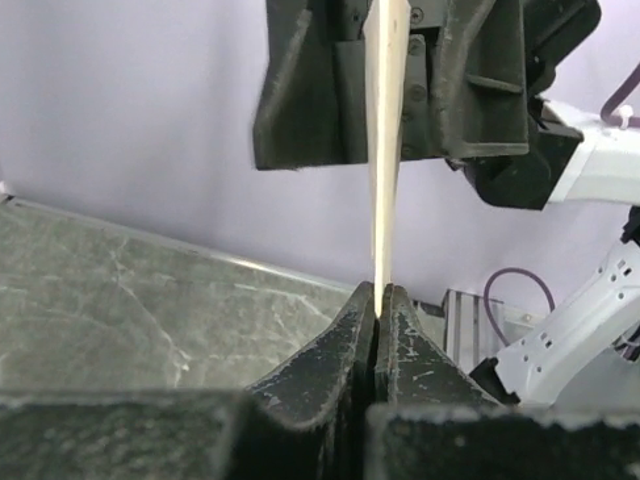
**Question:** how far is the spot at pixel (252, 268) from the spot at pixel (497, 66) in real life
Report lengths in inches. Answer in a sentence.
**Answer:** Taking depth into account, the spot at pixel (497, 66) and the spot at pixel (252, 268) are 27.6 inches apart.

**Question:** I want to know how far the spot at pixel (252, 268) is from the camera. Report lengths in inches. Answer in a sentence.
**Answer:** The spot at pixel (252, 268) sits 34.5 inches from the camera.

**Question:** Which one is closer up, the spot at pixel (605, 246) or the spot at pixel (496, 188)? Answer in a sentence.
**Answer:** Of the spot at pixel (605, 246) and the spot at pixel (496, 188), the one in front from the camera's view is the spot at pixel (496, 188).

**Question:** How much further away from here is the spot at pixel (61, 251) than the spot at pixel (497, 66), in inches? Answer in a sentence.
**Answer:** The difference in camera distance, the spot at pixel (61, 251) minus the spot at pixel (497, 66), is 25.1 inches.

